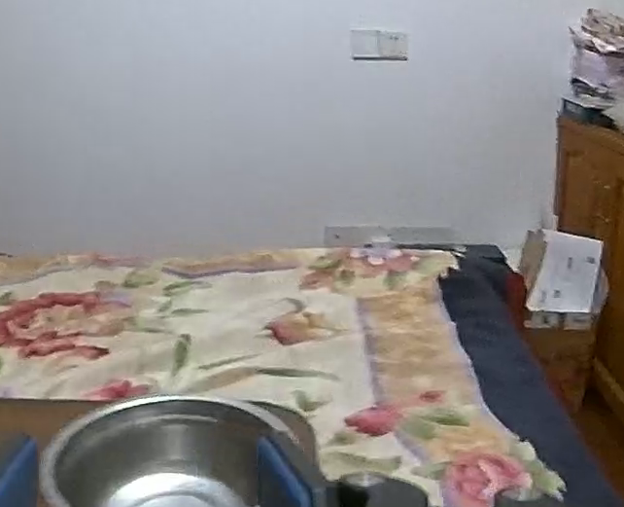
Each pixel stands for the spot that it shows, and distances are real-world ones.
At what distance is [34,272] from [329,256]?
0.626 metres

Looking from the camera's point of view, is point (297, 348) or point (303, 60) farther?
point (303, 60)

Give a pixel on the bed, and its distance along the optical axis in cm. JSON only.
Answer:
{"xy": [149, 323], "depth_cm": 124.8}

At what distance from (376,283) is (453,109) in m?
1.005

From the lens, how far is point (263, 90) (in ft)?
7.047

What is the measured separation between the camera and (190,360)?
111.0 centimetres

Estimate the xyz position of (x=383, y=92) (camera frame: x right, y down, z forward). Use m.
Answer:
(0.230, -0.488, 2.171)

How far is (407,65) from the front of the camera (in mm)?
2152

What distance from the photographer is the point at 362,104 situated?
2180mm

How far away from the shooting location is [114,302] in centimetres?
133.1

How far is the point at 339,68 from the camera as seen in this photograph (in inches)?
84.26

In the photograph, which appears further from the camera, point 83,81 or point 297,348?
point 83,81

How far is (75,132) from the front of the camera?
2.139m

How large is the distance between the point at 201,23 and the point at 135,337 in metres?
1.218

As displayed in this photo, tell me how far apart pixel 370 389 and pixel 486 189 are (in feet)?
4.559

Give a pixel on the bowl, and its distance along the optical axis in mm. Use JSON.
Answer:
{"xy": [163, 484], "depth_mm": 379}

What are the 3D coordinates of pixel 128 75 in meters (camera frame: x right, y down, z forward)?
(-0.546, -0.550, 2.102)

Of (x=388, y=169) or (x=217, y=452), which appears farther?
(x=388, y=169)

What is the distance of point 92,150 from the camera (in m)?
2.161
